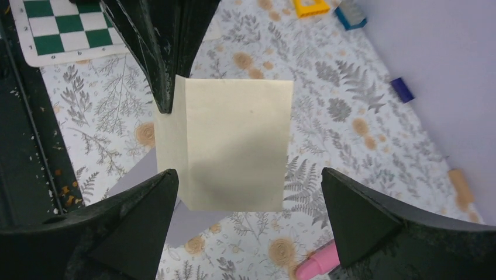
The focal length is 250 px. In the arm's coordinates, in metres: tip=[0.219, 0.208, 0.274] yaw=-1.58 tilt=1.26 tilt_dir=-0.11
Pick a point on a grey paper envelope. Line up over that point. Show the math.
Grey paper envelope: at (190, 221)
Spot straight below the gripper: (240, 181)
Error right in the picture ≈ -0.017 m
Error up in the picture ≈ -0.011 m
Picture right, in the arm's axes = (cos(yaw), sin(yaw)) = (cos(-1.58), sin(-1.58)) = (-0.009, -1.000)
Picture up, in the arm's axes = (-sin(yaw), cos(yaw)) = (1.000, -0.009)
Move = error right × picture right + error up × picture up = -0.017 × (-0.009, -1.000) + (-0.011) × (1.000, -0.009) = (-0.011, 0.017) m
New position = tip + move = (0.219, 0.208) + (-0.011, 0.017) = (0.208, 0.225) m
Distance to move = √((-0.011)² + 0.017²) = 0.02025 m
Lined up already (within 0.02 m)? 0.02025 ≥ 0.02, so no
